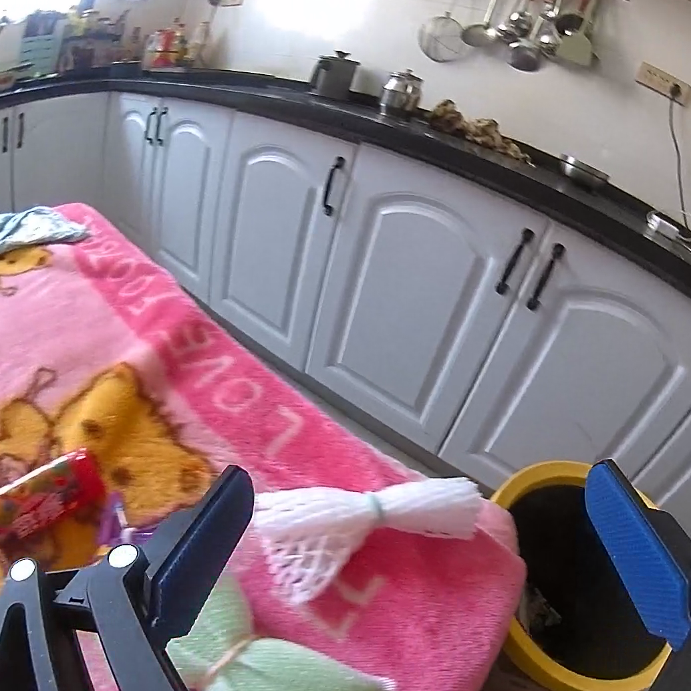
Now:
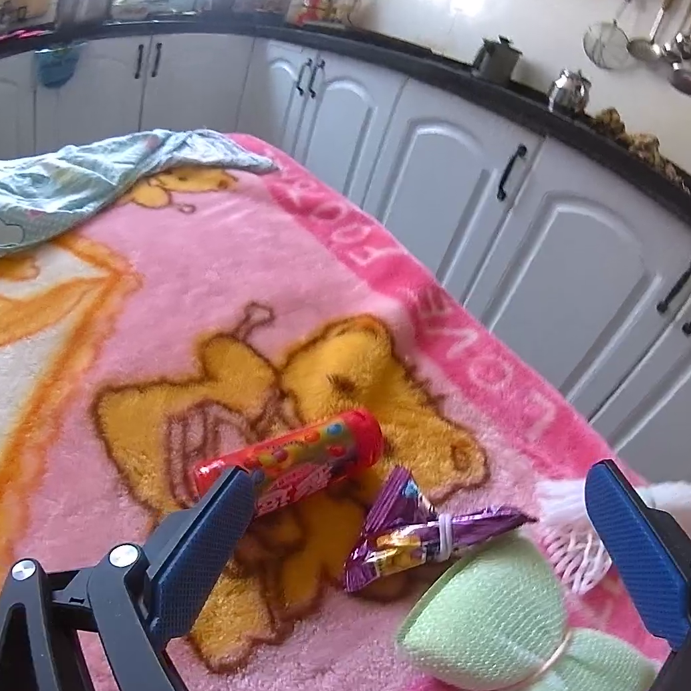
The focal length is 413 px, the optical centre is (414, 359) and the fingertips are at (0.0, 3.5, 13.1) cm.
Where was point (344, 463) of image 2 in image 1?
[68, 491]
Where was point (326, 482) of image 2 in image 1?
[61, 508]
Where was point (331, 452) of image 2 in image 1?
[56, 483]
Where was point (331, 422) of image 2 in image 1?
[59, 460]
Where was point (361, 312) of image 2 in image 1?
[120, 360]
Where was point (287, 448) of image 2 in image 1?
[28, 483]
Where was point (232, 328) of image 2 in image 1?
[24, 393]
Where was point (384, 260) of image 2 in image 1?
[153, 307]
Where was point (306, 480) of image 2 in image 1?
[42, 507]
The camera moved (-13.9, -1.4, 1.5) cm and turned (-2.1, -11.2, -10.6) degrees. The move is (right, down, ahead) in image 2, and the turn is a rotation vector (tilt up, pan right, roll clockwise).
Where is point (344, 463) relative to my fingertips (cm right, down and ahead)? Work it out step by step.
Match in image 1: (68, 491)
Lens distortion: too large to triangulate
Depth by eye ≈ 18.9 cm
Right of the camera ≈ -3.3 cm
Down from the camera ≈ 4.9 cm
From the fingertips = (right, down, depth) - fingertips = (-3.3, 4.9, 18.9) - (0.0, 3.5, 13.1) = (-3.3, 1.4, 5.8) cm
Between the fingers? no
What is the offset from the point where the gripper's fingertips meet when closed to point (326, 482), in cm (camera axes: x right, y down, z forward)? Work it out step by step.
Match in image 1: (61, 508)
Lens distortion: too large to triangulate
Depth by eye ≈ 18.5 cm
Right of the camera ≈ -4.1 cm
Down from the camera ≈ 5.8 cm
From the fingertips = (right, down, depth) - fingertips = (-4.1, 5.8, 18.5) - (0.0, 3.5, 13.1) = (-4.1, 2.3, 5.4) cm
Between the fingers? no
